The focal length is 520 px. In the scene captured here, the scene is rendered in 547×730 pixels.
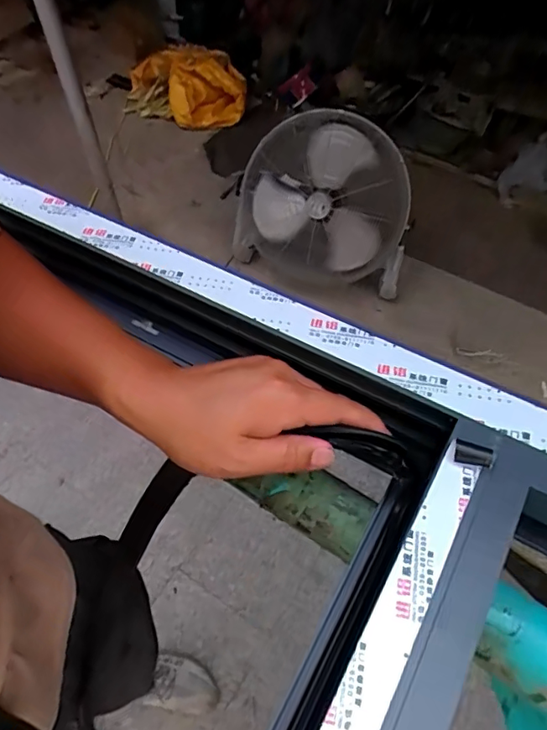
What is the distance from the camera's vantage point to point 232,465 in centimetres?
33.8

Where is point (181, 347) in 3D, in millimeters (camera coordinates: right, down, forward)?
(-83, -16, 471)

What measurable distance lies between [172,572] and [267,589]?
0.827 feet

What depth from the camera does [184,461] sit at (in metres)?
0.354

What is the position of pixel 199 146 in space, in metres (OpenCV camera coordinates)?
(-0.338, -0.995, 2.364)

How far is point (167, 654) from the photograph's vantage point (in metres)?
1.224

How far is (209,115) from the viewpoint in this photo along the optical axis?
2385 mm

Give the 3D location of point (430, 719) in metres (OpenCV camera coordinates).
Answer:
(0.072, 0.163, 0.238)

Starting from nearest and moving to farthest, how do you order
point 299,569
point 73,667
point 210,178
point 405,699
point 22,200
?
point 405,699
point 22,200
point 73,667
point 299,569
point 210,178

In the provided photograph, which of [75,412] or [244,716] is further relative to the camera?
[75,412]

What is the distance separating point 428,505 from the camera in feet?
0.982

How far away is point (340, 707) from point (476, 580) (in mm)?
95

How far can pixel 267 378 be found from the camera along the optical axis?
351 millimetres

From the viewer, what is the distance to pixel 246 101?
2.621 meters

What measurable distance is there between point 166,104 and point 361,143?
1401 mm

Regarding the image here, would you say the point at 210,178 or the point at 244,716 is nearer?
the point at 244,716

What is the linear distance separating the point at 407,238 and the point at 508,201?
384 millimetres

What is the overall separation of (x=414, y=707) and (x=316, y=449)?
0.154 m

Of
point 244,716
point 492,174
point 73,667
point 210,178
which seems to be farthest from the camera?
point 210,178

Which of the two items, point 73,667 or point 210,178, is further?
point 210,178

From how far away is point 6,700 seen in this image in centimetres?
36.9

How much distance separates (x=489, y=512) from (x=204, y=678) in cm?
114.4

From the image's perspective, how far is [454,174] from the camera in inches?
77.86
